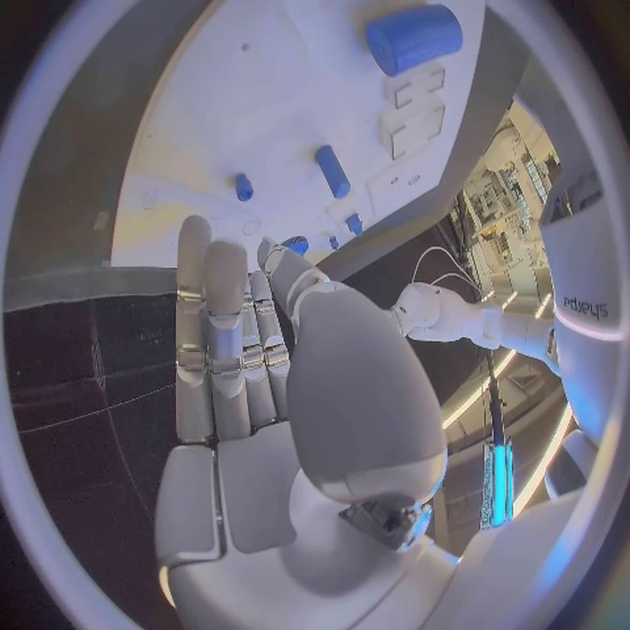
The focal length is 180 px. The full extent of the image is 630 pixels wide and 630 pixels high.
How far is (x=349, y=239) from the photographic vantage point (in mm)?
386

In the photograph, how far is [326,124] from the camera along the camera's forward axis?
11.8 cm

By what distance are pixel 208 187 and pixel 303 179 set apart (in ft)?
0.33

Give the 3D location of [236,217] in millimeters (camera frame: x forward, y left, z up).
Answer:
(177, 81, 87)

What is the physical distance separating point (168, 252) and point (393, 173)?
1.004 ft

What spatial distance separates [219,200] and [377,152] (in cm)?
17.9

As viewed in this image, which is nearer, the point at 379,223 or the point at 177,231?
the point at 177,231

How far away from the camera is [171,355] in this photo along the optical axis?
24.39 inches

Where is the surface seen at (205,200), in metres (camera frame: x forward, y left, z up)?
(0.135, 0.096, 0.085)

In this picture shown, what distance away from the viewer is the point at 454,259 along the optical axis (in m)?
0.62

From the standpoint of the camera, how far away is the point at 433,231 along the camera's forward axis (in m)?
0.65

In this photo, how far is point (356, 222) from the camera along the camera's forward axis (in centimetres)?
27.3

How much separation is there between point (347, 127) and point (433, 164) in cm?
20.9

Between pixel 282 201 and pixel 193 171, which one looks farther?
pixel 282 201

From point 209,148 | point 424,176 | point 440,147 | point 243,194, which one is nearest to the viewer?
point 209,148

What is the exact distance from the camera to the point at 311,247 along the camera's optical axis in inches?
13.29

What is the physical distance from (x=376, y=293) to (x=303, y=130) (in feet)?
2.38

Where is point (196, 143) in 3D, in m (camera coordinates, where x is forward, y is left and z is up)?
(0.087, 0.079, 0.096)

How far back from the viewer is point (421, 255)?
68.0 centimetres

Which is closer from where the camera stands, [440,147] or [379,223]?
[440,147]

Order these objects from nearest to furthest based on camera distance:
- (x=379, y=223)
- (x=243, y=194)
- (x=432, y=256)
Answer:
1. (x=243, y=194)
2. (x=379, y=223)
3. (x=432, y=256)

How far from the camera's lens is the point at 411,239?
69.8 centimetres

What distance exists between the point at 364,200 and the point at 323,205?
75 millimetres
